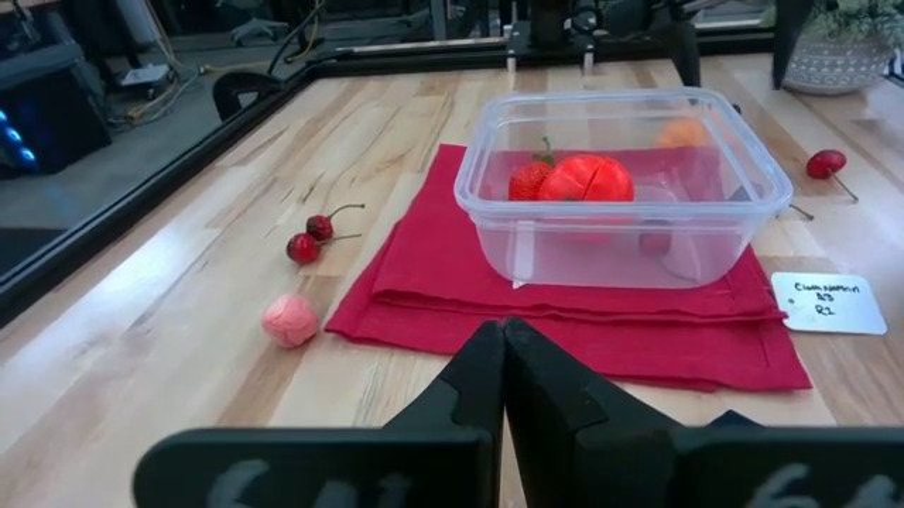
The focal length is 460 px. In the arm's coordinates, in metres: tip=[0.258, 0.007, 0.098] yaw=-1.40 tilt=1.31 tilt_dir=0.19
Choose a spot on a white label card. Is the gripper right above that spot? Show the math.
White label card: pixel (827, 301)
Spot straight below the gripper: below the image
Error right in the image ≈ 0.193 m
Error up in the image ≈ 0.119 m
Image right, in the arm's axes = (cos(yaw), sin(yaw)) = (cos(-1.40), sin(-1.40)) = (0.170, -0.985)
Image up, in the arm's axes = (-sin(yaw), cos(yaw)) = (0.985, 0.170)
Move = error right × image right + error up × image up = 0.193 × (0.170, -0.985) + 0.119 × (0.985, 0.170) = (0.150, -0.170) m
New position = tip + move = (0.258, 0.007) + (0.150, -0.170) = (0.408, -0.163) m
Length of the move = √(0.150² + (-0.170)²) = 0.227 m
Lined up (within 0.02 m)? 0.227 ≥ 0.02, so no
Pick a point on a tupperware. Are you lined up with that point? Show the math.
Tupperware: pixel (667, 240)
Spot straight below the gripper: below the image
Error right in the image ≈ 0.100 m
Error up in the image ≈ 0.131 m
Image right, in the arm's axes = (cos(yaw), sin(yaw)) = (cos(-1.40), sin(-1.40)) = (0.170, -0.985)
Image up, in the arm's axes = (-sin(yaw), cos(yaw)) = (0.985, 0.170)
Move = error right × image right + error up × image up = 0.100 × (0.170, -0.985) + 0.131 × (0.985, 0.170) = (0.146, -0.076) m
New position = tip + move = (0.258, 0.007) + (0.146, -0.076) = (0.404, -0.069) m
Length of the move = √(0.146² + (-0.076)²) = 0.165 m
Lined up (within 0.02 m)? 0.165 ≥ 0.02, so no
